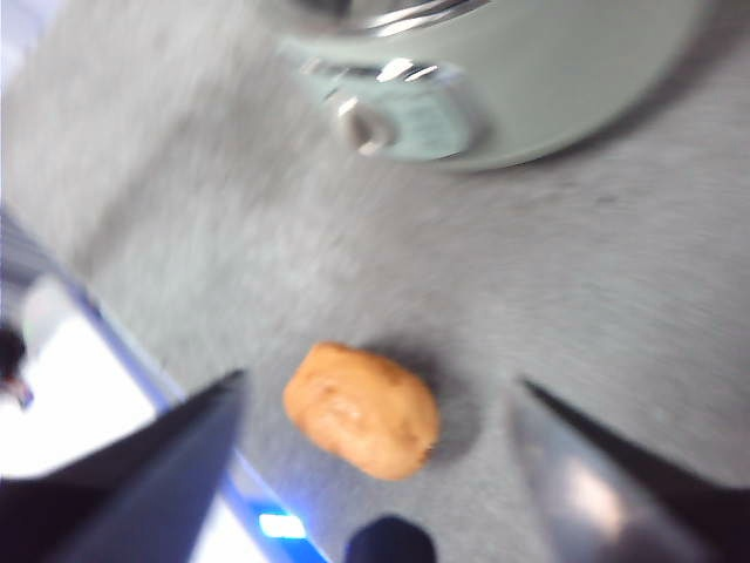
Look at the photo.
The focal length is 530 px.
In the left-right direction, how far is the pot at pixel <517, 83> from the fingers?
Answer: 6.2 cm right.
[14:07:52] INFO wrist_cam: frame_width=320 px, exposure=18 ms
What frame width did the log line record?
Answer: 320 px
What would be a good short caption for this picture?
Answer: Gripper reaching down on a countertop
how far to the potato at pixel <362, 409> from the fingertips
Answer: 14.0 cm.
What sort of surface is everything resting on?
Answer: Things are resting on a plain, mottled grey surface.
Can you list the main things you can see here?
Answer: An orange-brown lump, a pale green appliance or pot, gripper fingers
